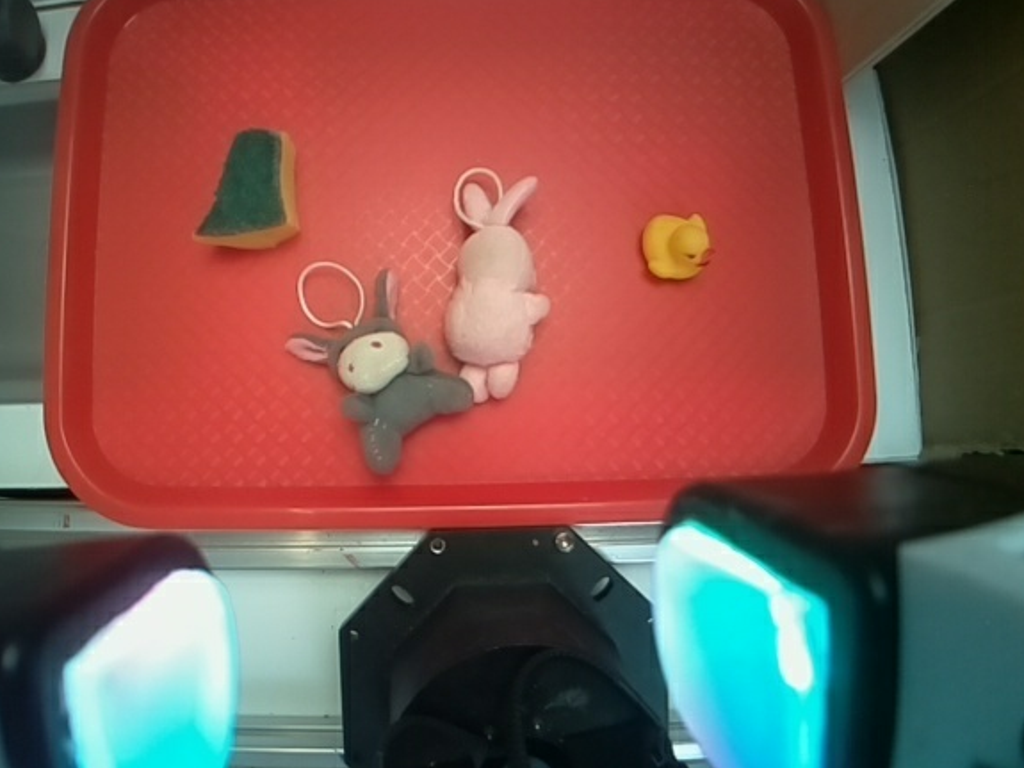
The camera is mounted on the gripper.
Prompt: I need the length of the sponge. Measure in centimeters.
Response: 5.8

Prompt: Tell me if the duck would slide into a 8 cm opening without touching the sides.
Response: Yes.

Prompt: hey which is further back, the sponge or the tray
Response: tray

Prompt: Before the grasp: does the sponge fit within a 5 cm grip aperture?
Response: Yes.

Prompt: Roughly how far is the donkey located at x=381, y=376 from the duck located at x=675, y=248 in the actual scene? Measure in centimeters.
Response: 15.6

